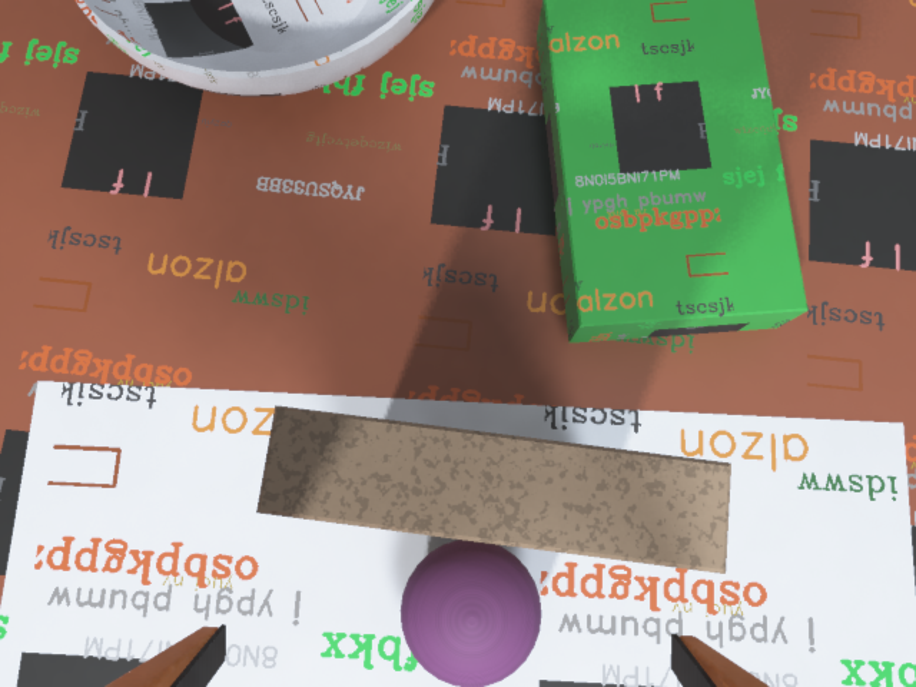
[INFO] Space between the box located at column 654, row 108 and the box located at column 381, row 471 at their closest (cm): 5.6
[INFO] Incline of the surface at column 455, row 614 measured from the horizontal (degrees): 12
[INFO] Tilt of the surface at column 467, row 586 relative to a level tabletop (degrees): 25
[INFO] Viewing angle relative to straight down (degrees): 12
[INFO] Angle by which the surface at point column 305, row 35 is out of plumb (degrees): 90
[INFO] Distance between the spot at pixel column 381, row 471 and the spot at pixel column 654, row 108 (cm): 21.6
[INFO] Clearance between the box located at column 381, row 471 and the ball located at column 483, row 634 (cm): 0.4
